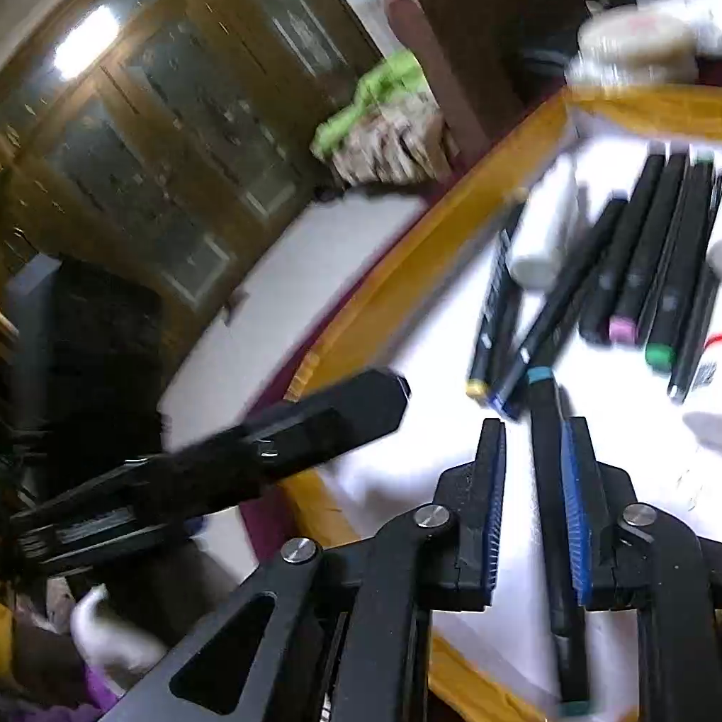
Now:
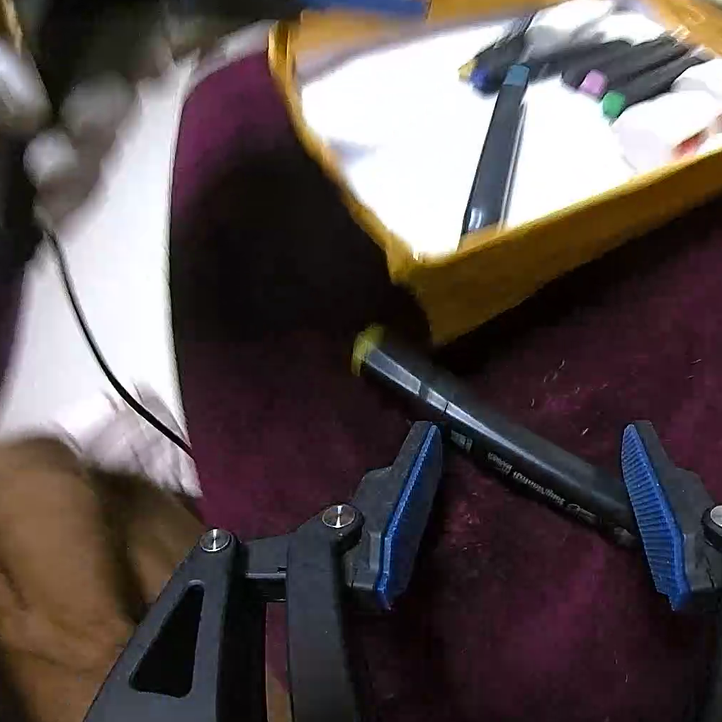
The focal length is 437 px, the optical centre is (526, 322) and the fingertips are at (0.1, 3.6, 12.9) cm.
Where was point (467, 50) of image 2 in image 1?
[466, 346]
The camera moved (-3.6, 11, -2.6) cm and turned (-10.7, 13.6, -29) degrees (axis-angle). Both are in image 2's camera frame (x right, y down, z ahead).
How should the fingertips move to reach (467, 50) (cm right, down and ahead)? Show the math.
In image 1: (466, 346)
Lens distortion: too large to triangulate
Estimated depth: about 24.3 cm
Right of the camera: about -3.9 cm
Down from the camera: about -17.7 cm
Offset = (right, down, depth) - fingertips = (-3.9, -17.7, 24.3) - (0.1, 3.6, 12.9) = (-4.0, -21.3, 11.4) cm
Would the fingertips close on that exact spot? no
